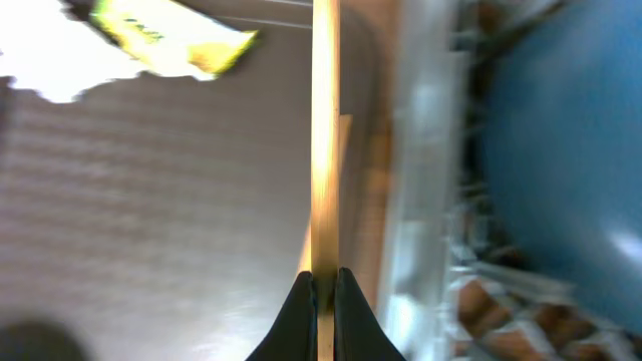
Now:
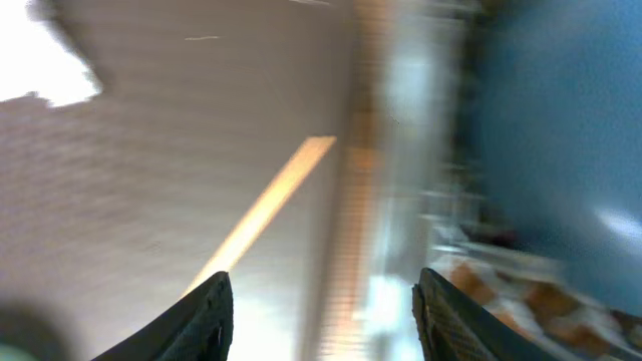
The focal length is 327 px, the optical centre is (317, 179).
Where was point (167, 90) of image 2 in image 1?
[190, 112]
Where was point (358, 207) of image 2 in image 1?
[376, 228]
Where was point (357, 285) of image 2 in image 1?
[377, 305]
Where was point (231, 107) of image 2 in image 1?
[253, 130]
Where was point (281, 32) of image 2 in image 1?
[302, 59]
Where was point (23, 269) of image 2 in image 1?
[43, 286]
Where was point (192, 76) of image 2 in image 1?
[215, 99]
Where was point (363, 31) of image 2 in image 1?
[381, 59]
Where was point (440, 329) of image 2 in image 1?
on the gripper
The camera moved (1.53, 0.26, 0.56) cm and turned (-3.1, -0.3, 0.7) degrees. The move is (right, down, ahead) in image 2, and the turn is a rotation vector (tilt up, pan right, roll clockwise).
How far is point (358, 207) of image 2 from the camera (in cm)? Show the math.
Same point in image 1: (376, 228)
Lens distortion: small
Corrected for the turn = (376, 228) rotated by (3.1, 0.3, -0.7) degrees = (378, 209)
Shift in x = 378 − 358 = 20 px
Pixels from centre = 378 − 317 = 61 px
Depth = (focal length × move right − pixels from centre × move ahead) ÷ shift = (327 × 1.53 − 61 × 0.56) ÷ 20 = (500.31 − 34.16) ÷ 20 = 466.15 ÷ 20 = 23.3 cm
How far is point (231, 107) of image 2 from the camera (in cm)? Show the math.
Same point in image 1: (253, 130)
Lens distortion: small
Corrected for the turn = (253, 130) rotated by (3.1, 0.3, -0.7) degrees = (253, 113)
Shift in x = 253 − 231 = 22 px
Pixels from centre = 253 − 317 = -64 px
Depth = (focal length × move right − pixels from centre × move ahead) ÷ shift = (327 × 1.53 − (-64) × 0.56) ÷ 22 = (500.31 − (-35.84)) ÷ 22 = 536.15 ÷ 22 = 24.4 cm
